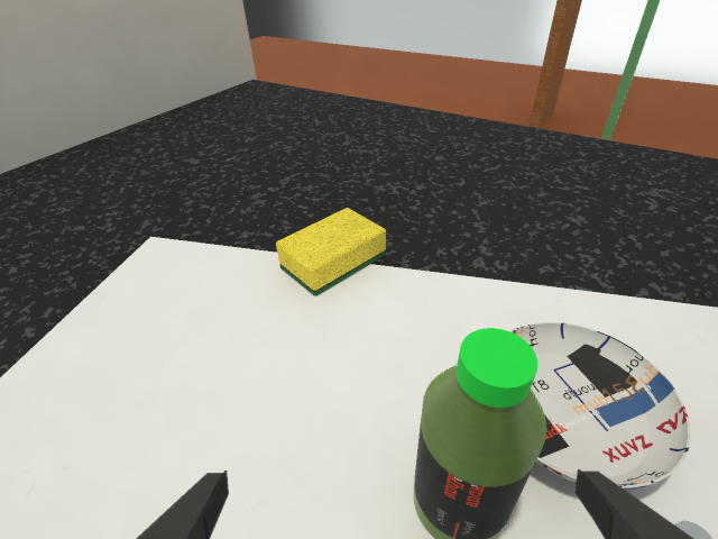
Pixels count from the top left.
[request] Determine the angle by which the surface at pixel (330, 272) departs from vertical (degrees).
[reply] 0
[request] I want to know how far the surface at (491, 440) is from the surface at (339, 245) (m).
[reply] 0.256
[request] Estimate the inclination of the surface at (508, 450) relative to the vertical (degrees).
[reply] 29
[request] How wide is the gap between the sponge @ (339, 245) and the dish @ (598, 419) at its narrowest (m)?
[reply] 0.154
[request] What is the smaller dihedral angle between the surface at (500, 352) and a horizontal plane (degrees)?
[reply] 0
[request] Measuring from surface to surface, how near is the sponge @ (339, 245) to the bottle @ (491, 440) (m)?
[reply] 0.177
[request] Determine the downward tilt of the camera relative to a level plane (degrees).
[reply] 39
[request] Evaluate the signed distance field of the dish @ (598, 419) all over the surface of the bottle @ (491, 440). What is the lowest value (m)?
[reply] 0.012
